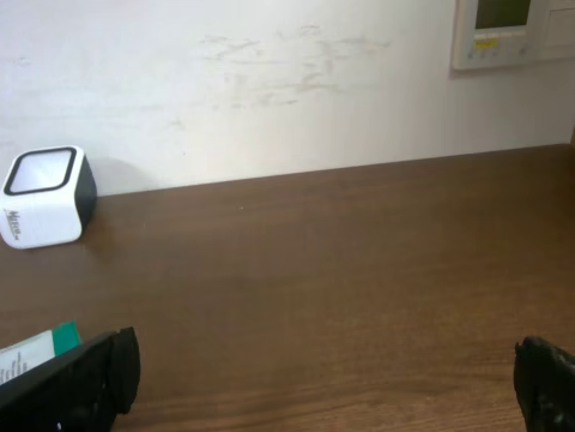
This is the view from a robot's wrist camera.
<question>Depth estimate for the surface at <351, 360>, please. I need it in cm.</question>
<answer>29.9 centimeters</answer>
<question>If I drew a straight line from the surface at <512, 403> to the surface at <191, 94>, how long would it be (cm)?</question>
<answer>51.8 centimeters</answer>
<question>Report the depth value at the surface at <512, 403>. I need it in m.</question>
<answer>0.253 meters</answer>
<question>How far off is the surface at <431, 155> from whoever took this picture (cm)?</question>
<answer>64.0 centimeters</answer>
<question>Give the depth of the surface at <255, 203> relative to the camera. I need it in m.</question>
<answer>0.554 meters</answer>
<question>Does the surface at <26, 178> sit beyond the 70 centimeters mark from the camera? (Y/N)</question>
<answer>N</answer>
